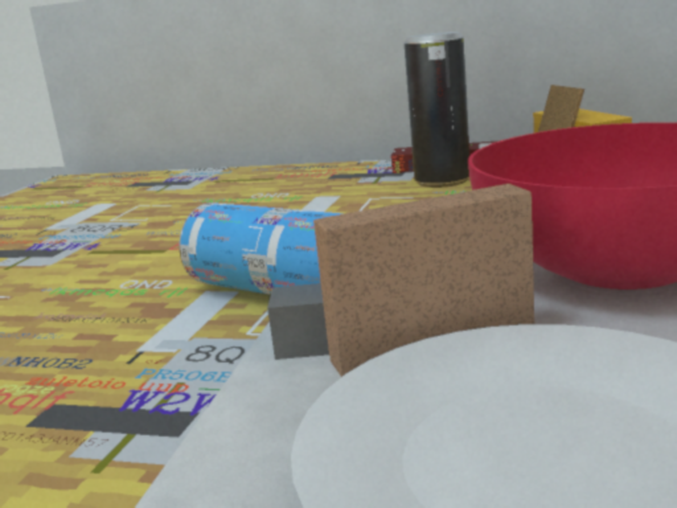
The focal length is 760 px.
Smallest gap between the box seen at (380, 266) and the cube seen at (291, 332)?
0.9 centimeters
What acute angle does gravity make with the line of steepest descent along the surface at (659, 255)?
33°
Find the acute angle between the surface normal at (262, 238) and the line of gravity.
53°
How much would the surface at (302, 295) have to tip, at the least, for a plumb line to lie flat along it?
90°
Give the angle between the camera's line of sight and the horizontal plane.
18°
